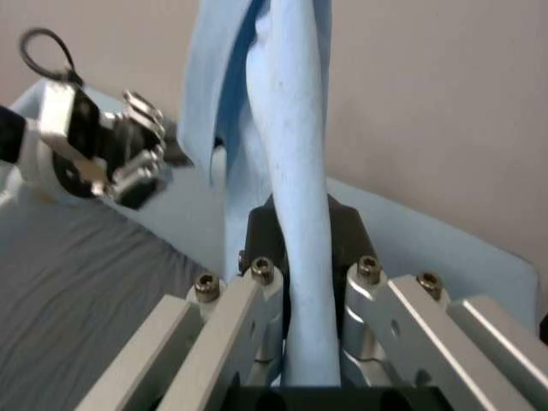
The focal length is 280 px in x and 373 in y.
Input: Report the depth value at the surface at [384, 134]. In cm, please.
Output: 66.6 centimeters
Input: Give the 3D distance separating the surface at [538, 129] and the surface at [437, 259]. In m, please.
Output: 0.257 meters
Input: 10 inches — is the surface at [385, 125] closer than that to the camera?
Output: no
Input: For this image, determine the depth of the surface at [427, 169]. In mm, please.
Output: 646 millimeters
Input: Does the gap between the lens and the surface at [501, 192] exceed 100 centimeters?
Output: no
